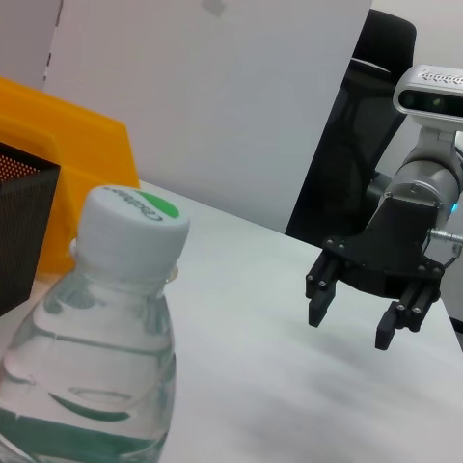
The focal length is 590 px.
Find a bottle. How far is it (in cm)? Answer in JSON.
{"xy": [82, 388], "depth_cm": 17.1}
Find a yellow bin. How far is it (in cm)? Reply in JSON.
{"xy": [104, 145], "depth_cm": 57.2}
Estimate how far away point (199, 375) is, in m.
0.431
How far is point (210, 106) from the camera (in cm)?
82.9
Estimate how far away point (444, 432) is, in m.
0.472
